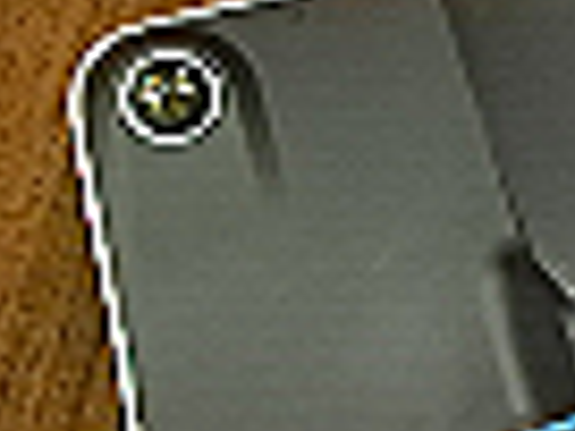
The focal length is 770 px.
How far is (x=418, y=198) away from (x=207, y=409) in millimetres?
158

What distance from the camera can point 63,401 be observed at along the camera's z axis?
702 mm

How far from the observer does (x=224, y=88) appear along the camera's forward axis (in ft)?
1.466

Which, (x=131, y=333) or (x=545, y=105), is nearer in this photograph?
(x=131, y=333)

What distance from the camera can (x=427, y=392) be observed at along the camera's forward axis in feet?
1.318

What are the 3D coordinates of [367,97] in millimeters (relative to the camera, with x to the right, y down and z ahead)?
(47, -70, 448)

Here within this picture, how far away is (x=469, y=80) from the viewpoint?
0.491m

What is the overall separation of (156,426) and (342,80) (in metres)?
0.213

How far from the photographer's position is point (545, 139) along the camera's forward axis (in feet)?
1.561

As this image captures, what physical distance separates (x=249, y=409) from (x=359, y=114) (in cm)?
17.3

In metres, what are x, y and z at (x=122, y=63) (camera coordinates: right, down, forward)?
(-0.091, -0.087, 0.455)

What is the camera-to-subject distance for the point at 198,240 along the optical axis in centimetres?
43.0

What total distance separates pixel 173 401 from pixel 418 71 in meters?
0.228

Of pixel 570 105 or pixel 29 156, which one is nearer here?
pixel 570 105

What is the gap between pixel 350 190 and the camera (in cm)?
43.5

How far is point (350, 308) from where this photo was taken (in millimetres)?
418

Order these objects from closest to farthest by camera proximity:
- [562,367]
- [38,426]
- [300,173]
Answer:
1. [562,367]
2. [300,173]
3. [38,426]

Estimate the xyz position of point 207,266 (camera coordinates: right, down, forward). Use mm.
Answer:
(-41, 27, 428)

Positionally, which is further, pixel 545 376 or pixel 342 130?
pixel 342 130

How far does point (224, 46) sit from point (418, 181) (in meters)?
0.137

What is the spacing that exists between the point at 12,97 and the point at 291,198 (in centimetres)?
39.3

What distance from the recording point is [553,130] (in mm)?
478

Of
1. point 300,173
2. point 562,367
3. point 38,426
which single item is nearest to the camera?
point 562,367
